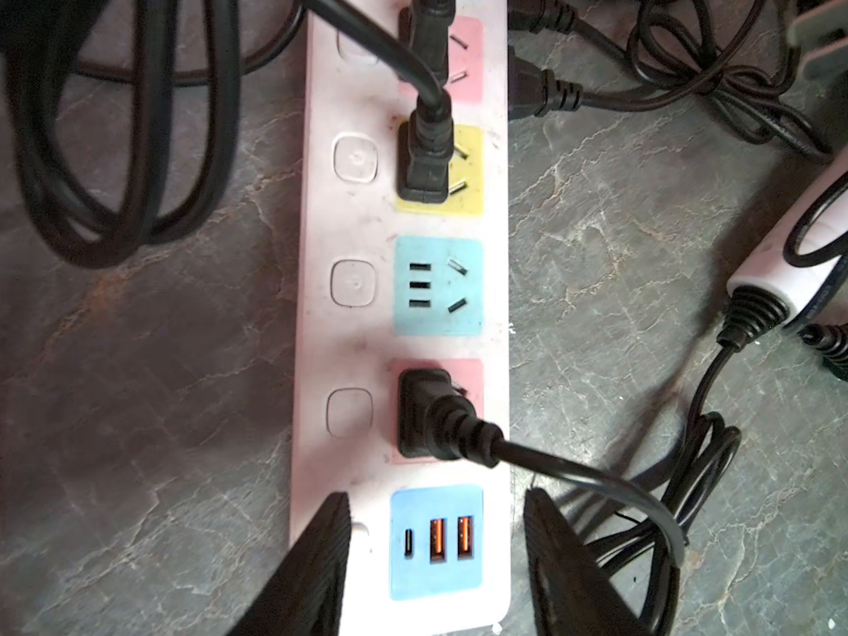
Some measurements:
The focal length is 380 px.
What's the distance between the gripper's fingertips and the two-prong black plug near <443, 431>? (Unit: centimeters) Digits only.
1.8
